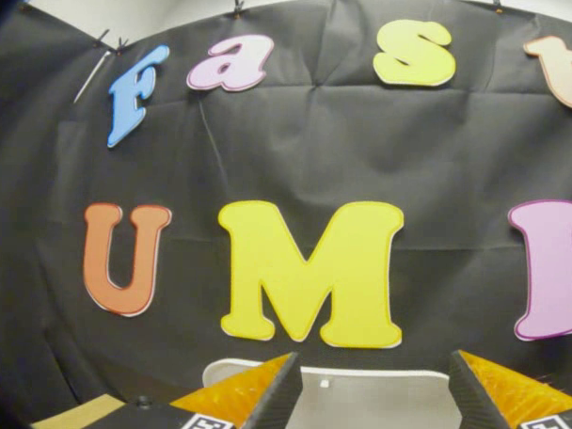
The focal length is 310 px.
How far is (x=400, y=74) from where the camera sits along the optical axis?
0.561m

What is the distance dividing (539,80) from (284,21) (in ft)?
2.269

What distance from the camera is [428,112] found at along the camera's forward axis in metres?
0.525

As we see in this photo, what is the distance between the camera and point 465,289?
17.12 inches

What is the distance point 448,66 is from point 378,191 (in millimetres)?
379

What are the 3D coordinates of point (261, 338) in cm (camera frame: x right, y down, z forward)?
(-6.2, 26.3, 53.6)

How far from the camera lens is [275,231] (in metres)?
0.559

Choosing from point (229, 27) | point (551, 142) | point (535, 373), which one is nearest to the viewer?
point (535, 373)

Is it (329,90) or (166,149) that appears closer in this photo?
(329,90)

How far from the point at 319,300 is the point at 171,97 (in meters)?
0.672

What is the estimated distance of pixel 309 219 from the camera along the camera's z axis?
0.545 meters

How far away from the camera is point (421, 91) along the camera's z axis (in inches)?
21.24

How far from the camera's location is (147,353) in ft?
1.932

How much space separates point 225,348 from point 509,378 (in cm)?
57.0

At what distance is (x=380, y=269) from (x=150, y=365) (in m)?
0.594

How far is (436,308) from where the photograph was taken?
17.61 inches

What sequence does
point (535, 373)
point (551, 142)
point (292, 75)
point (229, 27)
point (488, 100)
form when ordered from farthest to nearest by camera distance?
point (229, 27) → point (292, 75) → point (488, 100) → point (551, 142) → point (535, 373)

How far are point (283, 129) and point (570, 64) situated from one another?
72.8cm

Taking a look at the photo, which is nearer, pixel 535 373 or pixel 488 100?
pixel 535 373

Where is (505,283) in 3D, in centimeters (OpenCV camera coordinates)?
(37.0, 13.9, 40.5)

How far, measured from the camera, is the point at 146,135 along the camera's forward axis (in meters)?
0.703

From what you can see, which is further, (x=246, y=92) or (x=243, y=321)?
(x=246, y=92)

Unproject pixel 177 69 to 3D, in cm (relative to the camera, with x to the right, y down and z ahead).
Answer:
(-35.3, -45.9, 73.6)
